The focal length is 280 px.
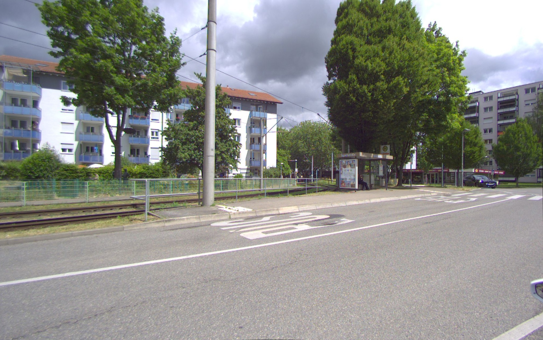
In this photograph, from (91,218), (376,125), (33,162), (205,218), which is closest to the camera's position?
(205,218)

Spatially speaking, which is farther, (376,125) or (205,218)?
(376,125)

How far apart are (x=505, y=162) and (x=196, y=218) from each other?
177ft

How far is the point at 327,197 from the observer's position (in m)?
12.8

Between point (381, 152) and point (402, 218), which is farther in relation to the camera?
point (381, 152)

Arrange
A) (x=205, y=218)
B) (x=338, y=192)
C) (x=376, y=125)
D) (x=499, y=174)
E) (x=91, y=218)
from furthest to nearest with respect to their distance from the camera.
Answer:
1. (x=499, y=174)
2. (x=376, y=125)
3. (x=338, y=192)
4. (x=91, y=218)
5. (x=205, y=218)

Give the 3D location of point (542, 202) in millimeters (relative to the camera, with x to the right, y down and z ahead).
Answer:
(12600, 1381, 13062)

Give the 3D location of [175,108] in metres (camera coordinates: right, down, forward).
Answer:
(-15.43, -9.48, 43.63)

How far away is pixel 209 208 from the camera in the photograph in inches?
347

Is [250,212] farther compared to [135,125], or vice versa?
[135,125]

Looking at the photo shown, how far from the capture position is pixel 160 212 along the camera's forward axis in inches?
314

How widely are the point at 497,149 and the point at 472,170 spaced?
15072 mm

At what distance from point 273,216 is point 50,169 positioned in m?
26.0

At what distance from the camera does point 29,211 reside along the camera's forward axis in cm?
1032

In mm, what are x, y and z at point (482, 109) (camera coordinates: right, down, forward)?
(56438, -16187, 75292)

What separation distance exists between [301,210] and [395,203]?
4.82 m

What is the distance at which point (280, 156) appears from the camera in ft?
200

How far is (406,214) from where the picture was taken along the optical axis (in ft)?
30.3

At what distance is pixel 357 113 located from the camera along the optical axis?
878 inches

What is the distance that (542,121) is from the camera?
160ft

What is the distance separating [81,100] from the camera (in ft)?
63.2

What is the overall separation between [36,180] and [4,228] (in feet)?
74.4

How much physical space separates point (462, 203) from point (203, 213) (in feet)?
37.7
